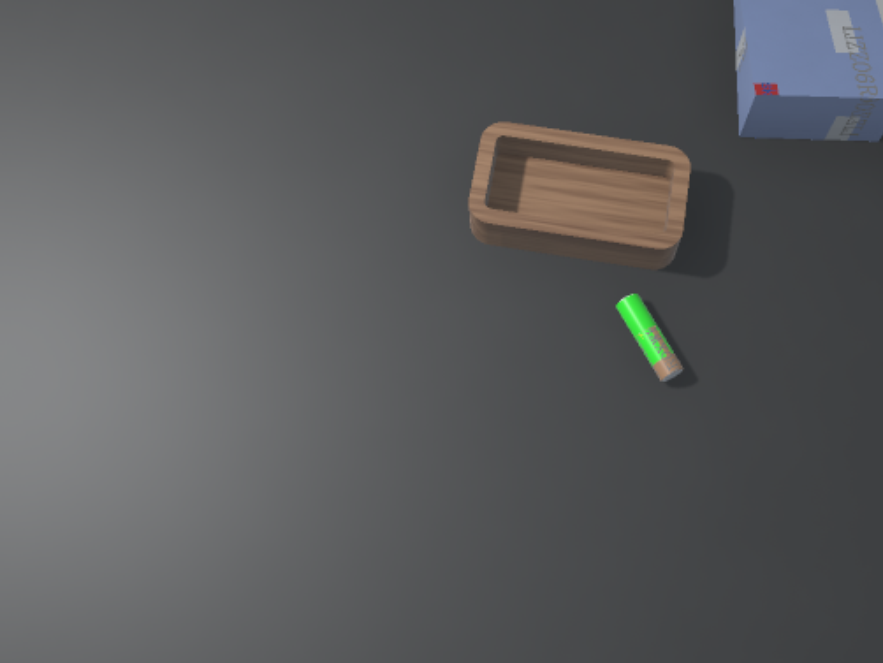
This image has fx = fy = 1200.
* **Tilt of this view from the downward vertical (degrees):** 18 deg
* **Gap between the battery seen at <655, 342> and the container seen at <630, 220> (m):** 0.02 m
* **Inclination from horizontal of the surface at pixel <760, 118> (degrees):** 90 deg
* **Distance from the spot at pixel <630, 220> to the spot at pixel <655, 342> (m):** 0.08 m
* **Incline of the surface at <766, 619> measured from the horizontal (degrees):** 0 deg
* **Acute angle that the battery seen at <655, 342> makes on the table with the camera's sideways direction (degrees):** 63 deg
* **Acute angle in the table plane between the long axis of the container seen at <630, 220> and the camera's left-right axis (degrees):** 11 deg
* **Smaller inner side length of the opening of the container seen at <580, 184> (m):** 0.05 m
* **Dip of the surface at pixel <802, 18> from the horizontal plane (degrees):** 21 deg
